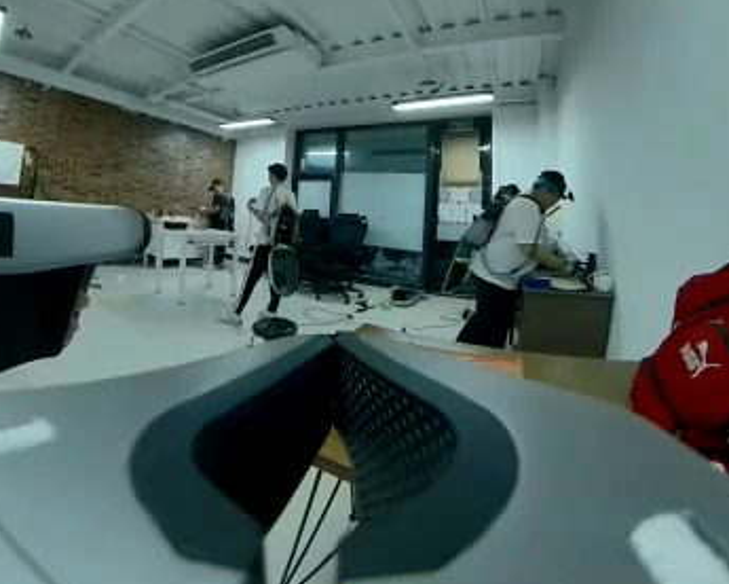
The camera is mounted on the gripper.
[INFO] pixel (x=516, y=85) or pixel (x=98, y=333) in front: pixel (x=98, y=333)
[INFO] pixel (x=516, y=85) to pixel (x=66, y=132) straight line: 6.3 m
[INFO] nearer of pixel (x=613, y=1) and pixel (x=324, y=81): pixel (x=613, y=1)
